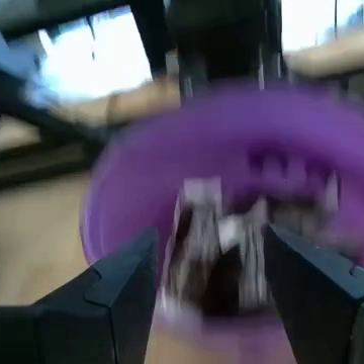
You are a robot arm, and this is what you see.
Determine if the end effector, advanced 0.99 in along its pointing direction, would still be short of the dark brown candy at (214,278). (yes/no)
Yes.
What is the up/down distance the TCP must travel in the tool frame to align with the dark brown candy at (214,278), in inches? Count down as positive.
+2.1
